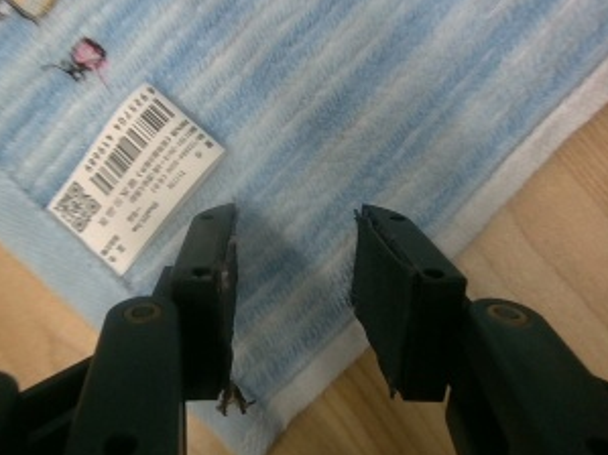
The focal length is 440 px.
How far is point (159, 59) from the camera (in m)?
0.12
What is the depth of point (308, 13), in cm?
11.8
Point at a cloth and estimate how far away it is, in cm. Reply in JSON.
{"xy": [385, 94], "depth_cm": 11.7}
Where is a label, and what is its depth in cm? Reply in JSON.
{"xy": [153, 155], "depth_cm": 11.8}
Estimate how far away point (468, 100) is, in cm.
11.6
